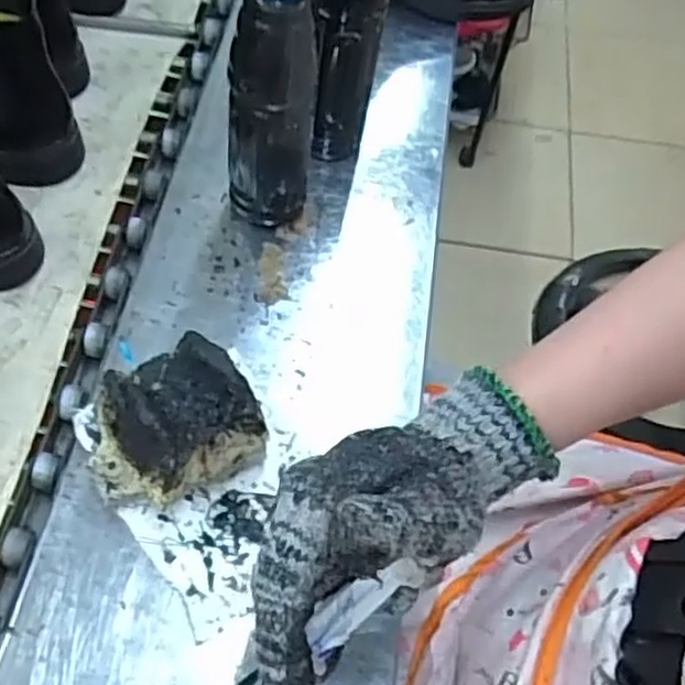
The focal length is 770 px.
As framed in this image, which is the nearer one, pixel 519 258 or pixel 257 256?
pixel 257 256

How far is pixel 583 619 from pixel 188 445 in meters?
0.227

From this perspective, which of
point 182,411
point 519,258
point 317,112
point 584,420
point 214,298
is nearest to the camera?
point 584,420

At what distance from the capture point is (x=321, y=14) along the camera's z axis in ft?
1.855

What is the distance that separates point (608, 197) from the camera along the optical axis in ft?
5.669

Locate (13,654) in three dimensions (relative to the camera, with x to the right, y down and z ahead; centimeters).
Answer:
(-19.2, 18.2, 42.8)

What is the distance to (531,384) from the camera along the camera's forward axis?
363mm

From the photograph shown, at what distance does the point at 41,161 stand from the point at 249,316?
246 mm

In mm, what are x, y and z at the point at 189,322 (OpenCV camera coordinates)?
(-115, -15, 571)

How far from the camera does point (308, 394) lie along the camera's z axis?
1.804 ft

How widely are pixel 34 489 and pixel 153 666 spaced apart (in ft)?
0.535

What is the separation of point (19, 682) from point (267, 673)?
204 mm

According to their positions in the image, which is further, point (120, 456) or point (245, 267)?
point (245, 267)

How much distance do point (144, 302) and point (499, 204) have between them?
1.214 m

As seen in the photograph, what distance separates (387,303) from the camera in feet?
1.985

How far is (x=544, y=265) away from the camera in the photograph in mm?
1621

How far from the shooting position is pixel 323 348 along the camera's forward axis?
573 mm

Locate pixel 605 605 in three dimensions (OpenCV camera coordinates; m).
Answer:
(0.116, 0.117, 0.353)

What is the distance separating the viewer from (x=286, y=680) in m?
0.297

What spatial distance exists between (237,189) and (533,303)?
1.077m

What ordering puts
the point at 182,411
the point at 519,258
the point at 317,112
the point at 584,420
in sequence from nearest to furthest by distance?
the point at 584,420 < the point at 182,411 < the point at 317,112 < the point at 519,258

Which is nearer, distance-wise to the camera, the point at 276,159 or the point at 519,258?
the point at 276,159

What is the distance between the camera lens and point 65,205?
0.656 metres
